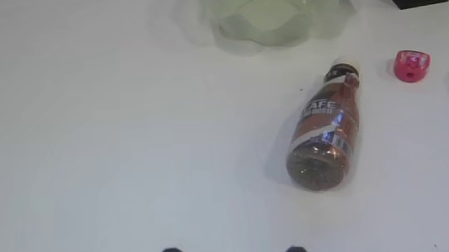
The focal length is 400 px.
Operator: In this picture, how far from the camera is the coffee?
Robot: Depth: 14.3 in.
